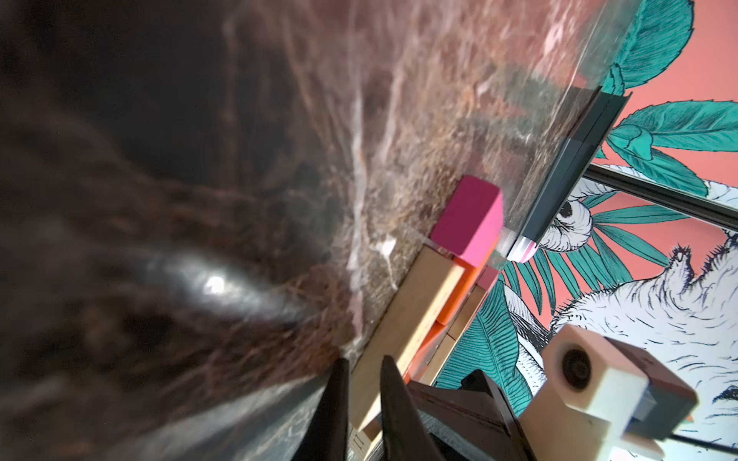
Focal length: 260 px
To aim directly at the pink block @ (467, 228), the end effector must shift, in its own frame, up.
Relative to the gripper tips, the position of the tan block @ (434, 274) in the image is higher.
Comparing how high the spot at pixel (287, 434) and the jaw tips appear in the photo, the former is lower.
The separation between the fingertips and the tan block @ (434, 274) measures 4.3 centimeters.
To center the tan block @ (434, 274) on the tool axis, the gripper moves 2.8 centimeters to the right and 2.7 centimeters up.
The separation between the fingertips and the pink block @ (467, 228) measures 6.3 centimeters.
